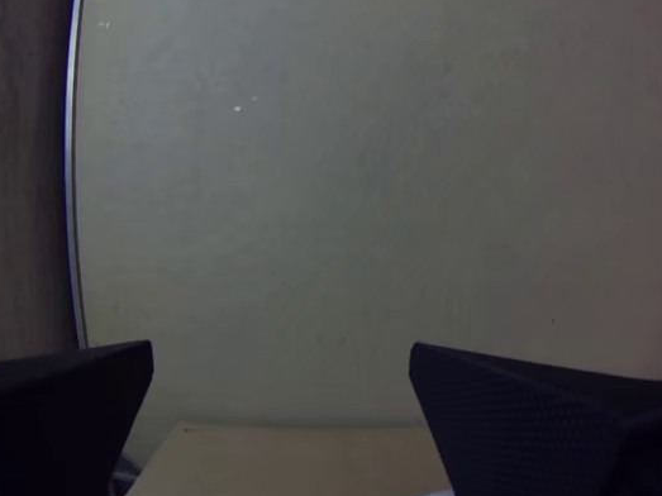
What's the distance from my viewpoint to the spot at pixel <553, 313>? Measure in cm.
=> 61.1
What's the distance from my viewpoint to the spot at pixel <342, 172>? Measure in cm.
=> 59.4
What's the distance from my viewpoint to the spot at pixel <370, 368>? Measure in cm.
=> 62.5
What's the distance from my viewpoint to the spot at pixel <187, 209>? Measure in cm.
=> 60.1
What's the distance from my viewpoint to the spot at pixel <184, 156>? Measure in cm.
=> 59.2
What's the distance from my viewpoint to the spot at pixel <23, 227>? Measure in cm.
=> 53.2
